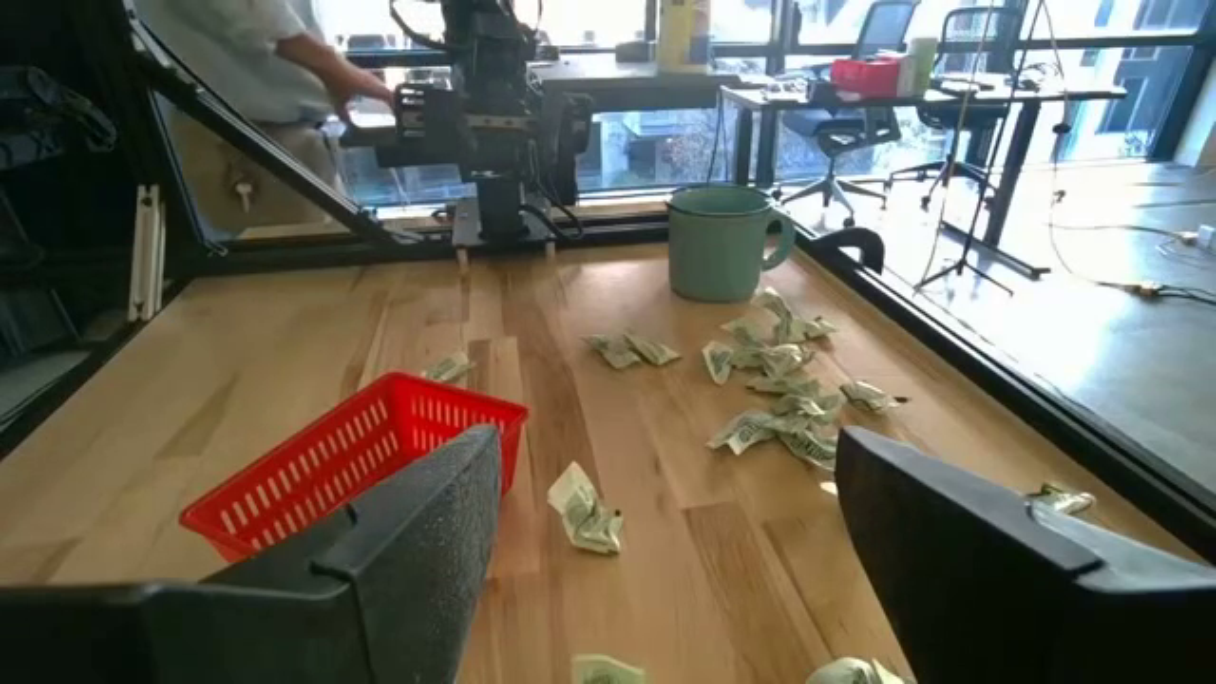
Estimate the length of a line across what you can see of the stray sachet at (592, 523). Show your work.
Real size ≈ 5.4 cm
Edge pixels: (556, 481), (616, 552)
Size in pixels = √((616 − 556)² + (552 − 481)²) = 93 px
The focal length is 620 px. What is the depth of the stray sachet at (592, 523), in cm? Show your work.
Depth = focal length × real size / size in pixels = 620 × 5.4 / 93 = 36.0 cm
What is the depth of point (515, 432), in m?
0.369
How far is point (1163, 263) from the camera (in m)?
2.917
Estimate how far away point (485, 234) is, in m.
0.763
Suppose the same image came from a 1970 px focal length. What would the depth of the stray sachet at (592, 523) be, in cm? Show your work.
Depth = focal length × real size / size in pixels = 1970 × 5.4 / 93 = 114.4 cm
